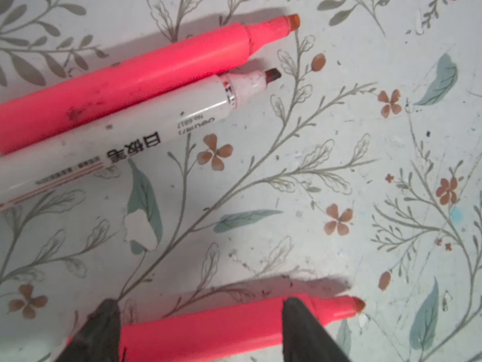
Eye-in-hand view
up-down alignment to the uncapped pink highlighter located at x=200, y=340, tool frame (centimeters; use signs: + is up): -2.2
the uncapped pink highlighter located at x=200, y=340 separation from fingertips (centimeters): 2.3
